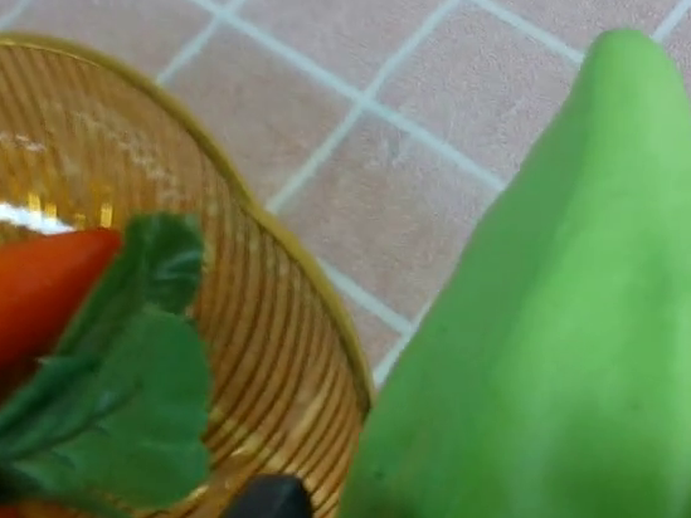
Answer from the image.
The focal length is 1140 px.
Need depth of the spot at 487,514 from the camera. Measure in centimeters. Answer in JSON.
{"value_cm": 10.5}

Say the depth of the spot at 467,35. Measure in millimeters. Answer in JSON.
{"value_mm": 274}

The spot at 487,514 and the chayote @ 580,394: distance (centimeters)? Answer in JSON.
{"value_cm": 1.5}

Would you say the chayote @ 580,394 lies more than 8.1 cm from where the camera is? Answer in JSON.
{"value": true}

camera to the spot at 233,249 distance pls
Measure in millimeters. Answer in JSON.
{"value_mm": 230}

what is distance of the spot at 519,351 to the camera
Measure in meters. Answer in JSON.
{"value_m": 0.112}

